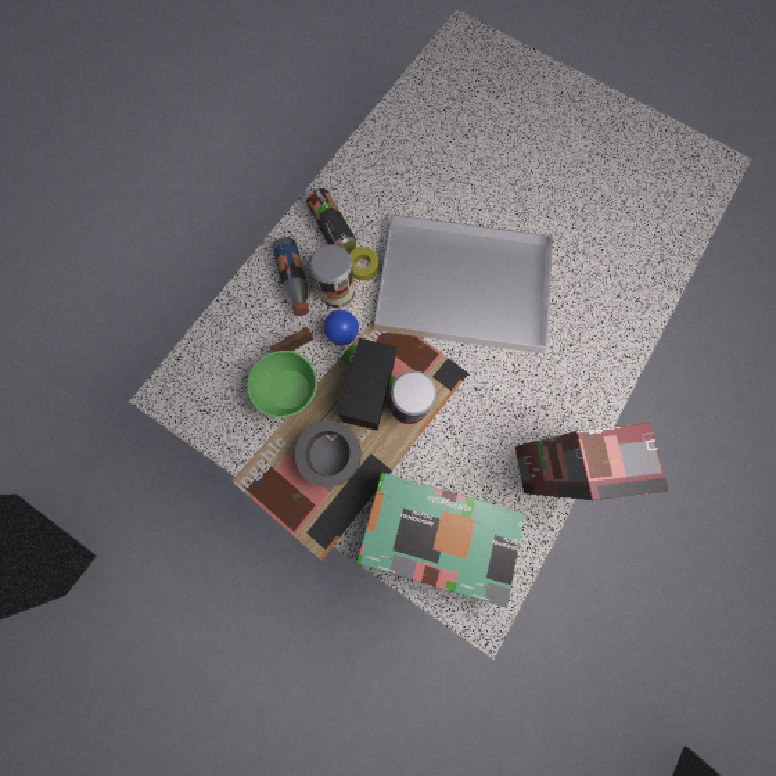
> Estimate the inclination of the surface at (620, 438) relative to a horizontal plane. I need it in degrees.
0 degrees.
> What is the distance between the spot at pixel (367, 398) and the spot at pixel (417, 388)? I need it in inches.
3.3 inches.
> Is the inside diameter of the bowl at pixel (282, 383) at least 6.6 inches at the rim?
No.
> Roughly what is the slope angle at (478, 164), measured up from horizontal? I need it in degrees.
0 degrees.
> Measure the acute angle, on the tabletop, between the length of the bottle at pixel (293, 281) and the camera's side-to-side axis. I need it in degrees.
74 degrees.
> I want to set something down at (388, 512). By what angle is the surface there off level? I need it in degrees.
0 degrees.
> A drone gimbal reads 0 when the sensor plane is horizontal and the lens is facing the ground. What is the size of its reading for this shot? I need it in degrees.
13 degrees.
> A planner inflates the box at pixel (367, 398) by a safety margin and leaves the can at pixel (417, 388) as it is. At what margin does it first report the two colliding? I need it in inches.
0.3 inches.
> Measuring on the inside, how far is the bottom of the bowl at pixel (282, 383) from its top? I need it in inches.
1.9 inches.
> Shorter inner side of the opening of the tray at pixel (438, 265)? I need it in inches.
9.3 inches.
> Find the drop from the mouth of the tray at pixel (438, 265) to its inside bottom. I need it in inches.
1.1 inches.
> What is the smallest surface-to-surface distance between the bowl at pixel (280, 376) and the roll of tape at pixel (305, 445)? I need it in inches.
1.2 inches.
